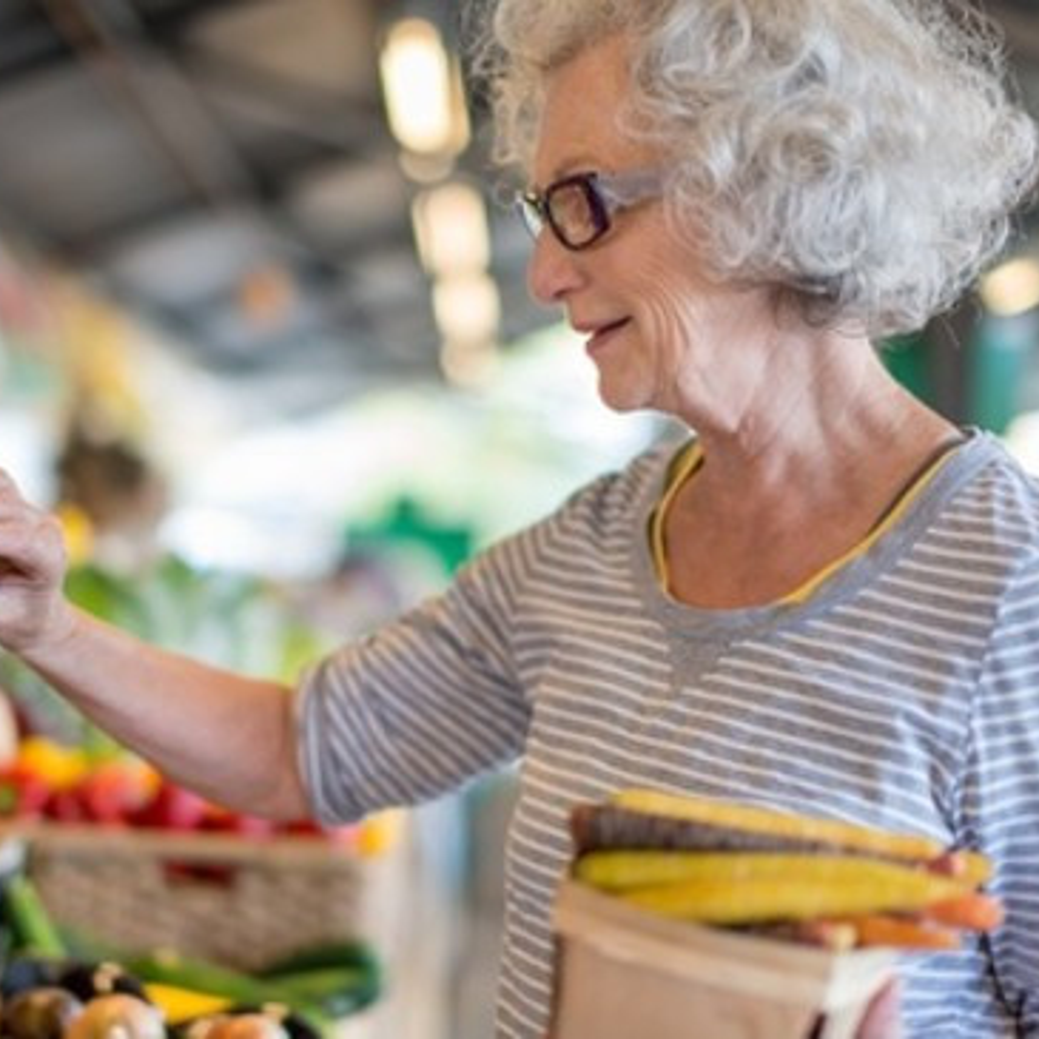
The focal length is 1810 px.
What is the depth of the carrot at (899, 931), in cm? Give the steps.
Endpoints: (853, 928), (959, 936)
Real span ≈ 6.5 cm
Span in pixels = √((959 - 853)² + (936 - 928)²) = 106 px
Depth = focal length · real span / span in pixels = 1810 · 6.5 / 106 = 111.0 cm
